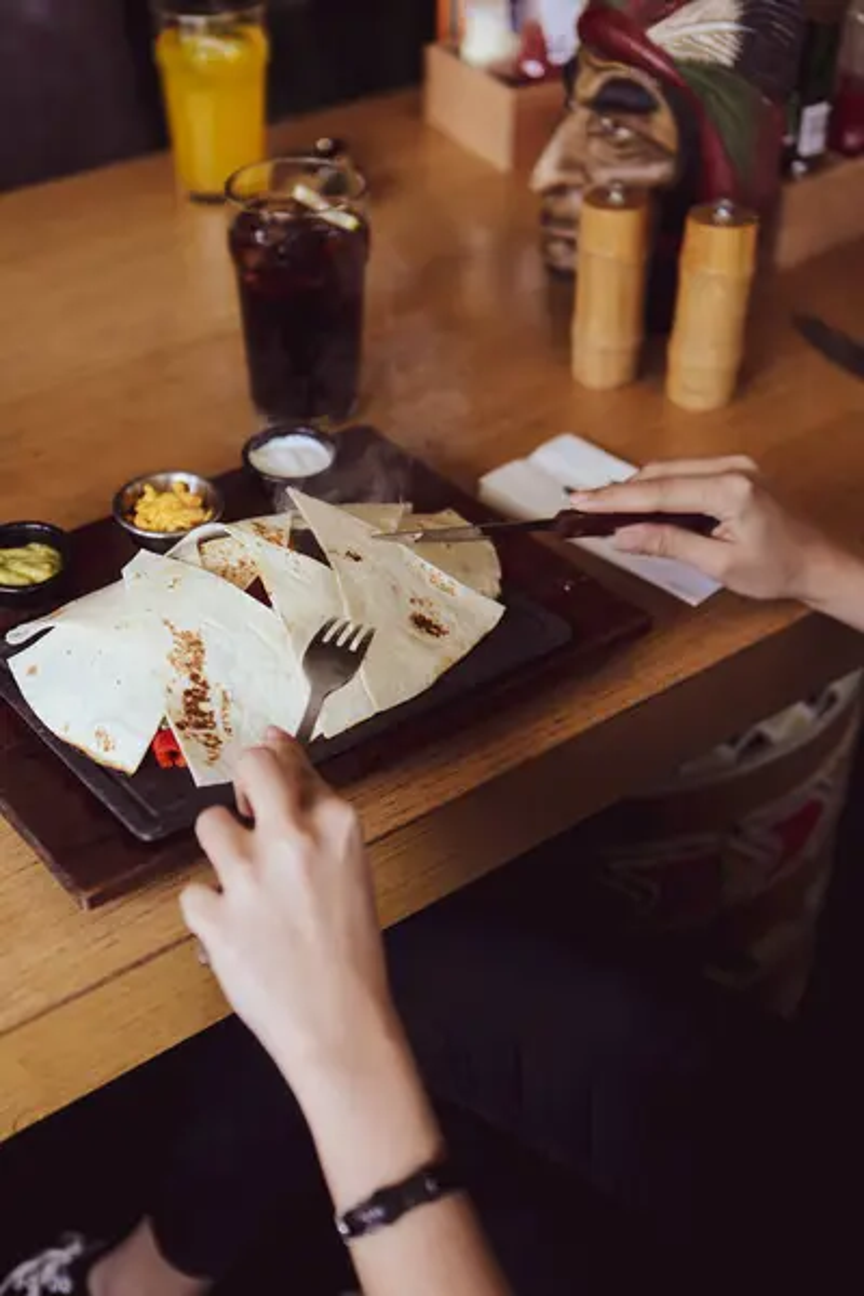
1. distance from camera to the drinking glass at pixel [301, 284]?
4.5 ft
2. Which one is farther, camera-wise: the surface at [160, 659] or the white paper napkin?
the white paper napkin
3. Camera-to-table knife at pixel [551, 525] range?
4.1 ft
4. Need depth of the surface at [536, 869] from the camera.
5.4 ft
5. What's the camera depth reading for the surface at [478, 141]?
5.7 ft
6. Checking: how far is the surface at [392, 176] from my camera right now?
5.6 ft
